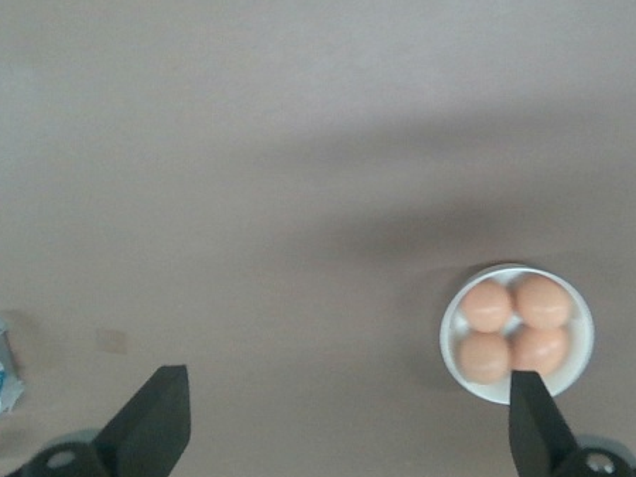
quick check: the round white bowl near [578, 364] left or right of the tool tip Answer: right
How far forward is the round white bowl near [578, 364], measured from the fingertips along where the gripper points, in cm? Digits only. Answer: 26.5
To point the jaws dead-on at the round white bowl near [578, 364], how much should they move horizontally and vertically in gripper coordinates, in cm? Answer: right 16.6, then down 11.9
